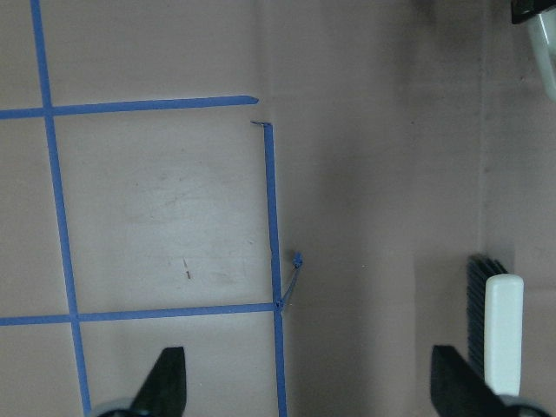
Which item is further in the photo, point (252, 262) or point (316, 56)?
point (252, 262)

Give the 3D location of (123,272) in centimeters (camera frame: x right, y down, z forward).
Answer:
(-18.2, 7.3, 47.0)

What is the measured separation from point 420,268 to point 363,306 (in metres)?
0.08

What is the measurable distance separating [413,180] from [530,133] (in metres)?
0.14

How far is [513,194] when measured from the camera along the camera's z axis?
463mm

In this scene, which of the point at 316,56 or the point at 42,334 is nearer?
the point at 316,56

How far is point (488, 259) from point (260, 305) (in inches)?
10.76

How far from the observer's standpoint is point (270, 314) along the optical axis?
47.9cm

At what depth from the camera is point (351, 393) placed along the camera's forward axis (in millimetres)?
494

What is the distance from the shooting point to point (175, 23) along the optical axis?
0.43 meters

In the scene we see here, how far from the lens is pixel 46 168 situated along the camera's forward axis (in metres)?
0.45

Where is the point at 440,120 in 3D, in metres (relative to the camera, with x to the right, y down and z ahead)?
(0.178, -0.100, 0.450)

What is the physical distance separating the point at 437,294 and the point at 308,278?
154mm

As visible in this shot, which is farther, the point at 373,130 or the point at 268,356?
the point at 268,356

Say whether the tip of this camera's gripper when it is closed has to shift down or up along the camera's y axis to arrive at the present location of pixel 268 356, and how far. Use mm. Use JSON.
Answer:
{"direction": "down", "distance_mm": 119}

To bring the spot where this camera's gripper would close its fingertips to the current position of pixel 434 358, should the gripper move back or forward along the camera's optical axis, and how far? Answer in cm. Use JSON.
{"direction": "back", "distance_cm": 1.9}

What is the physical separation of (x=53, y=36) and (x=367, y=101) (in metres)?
0.35

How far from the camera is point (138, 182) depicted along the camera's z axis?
0.46 metres

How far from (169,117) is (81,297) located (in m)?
0.23

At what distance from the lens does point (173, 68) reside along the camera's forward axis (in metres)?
0.44

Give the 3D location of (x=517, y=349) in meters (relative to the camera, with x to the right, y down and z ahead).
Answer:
(0.253, 0.149, 0.429)

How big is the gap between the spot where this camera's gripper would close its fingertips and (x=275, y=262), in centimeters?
31.0

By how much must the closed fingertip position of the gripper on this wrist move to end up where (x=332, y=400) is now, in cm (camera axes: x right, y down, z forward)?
(5.1, 17.6, 33.5)

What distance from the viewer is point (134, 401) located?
11.2 cm

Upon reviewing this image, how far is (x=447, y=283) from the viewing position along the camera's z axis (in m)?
0.48
